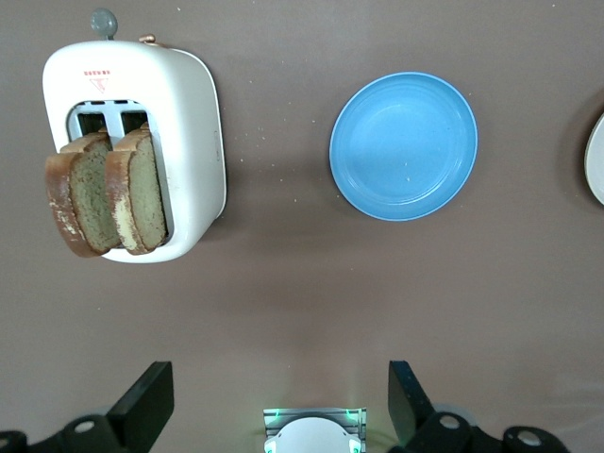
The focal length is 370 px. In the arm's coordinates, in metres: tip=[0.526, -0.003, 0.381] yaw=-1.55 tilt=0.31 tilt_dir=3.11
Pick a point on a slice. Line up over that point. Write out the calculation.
Slice: pixel (130, 172)
Spot straight below the gripper: (302, 167)
Gap right in the picture ≈ -0.139 m
Gap up in the picture ≈ 0.049 m
Picture right, in the arm's axes = (cos(yaw), sin(yaw)) = (cos(-1.55), sin(-1.55)) = (0.021, -1.000)
Picture up, in the arm's axes = (-sin(yaw), cos(yaw)) = (1.000, 0.021)
Move = gap right × picture right + gap up × picture up = -0.139 × (0.021, -1.000) + 0.049 × (1.000, 0.021) = (0.046, 0.140) m
Target = tip + move = (0.526, -0.003) + (0.046, 0.140) = (0.572, 0.137) m
Length of the move = √(0.046² + 0.140²) = 0.147 m
Lined up already (within 0.02 m)? 0.147 ≥ 0.02, so no
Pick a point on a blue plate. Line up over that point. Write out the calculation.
Blue plate: pixel (403, 148)
Spot straight below the gripper: (302, 167)
Gap right in the picture ≈ 0.142 m
Gap up in the picture ≈ 0.025 m
Picture right, in the arm's axes = (cos(yaw), sin(yaw)) = (cos(-1.55), sin(-1.55)) = (0.021, -1.000)
Picture up, in the arm's axes = (-sin(yaw), cos(yaw)) = (1.000, 0.021)
Move = gap right × picture right + gap up × picture up = 0.142 × (0.021, -1.000) + 0.025 × (1.000, 0.021) = (0.028, -0.141) m
Target = tip + move = (0.526, -0.003) + (0.028, -0.141) = (0.554, -0.144) m
Length of the move = √(0.028² + (-0.141)²) = 0.144 m
Lined up already (within 0.02 m)? 0.144 ≥ 0.02, so no
